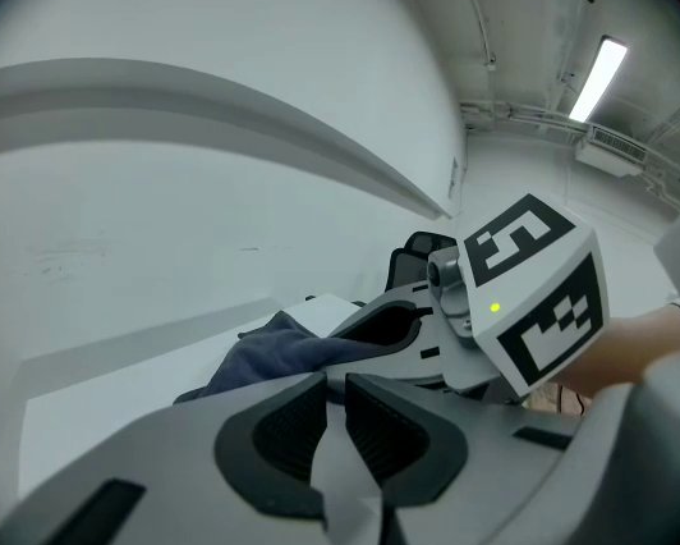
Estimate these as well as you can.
In camera coordinates, the surface at (x=403, y=117) has a depth of 95.0 centimeters.
Comparing how far the surface at (x=345, y=275) and the surface at (x=246, y=117) are from the camera, the nearer is the surface at (x=246, y=117).
Measured in 3D, the distance from the surface at (x=414, y=276) to the surface at (x=403, y=117) is 99.0 centimeters.
Ranking the surface at (x=234, y=257) and the surface at (x=198, y=325) by depth, the farther comes out as the surface at (x=234, y=257).
In camera coordinates, the surface at (x=414, y=276) has a depth of 120.7 centimeters.
The distance between the lens and the surface at (x=171, y=303) is 50.3 centimeters.
The distance from the surface at (x=171, y=303) to the surface at (x=246, y=117) is 66.9 centimeters.
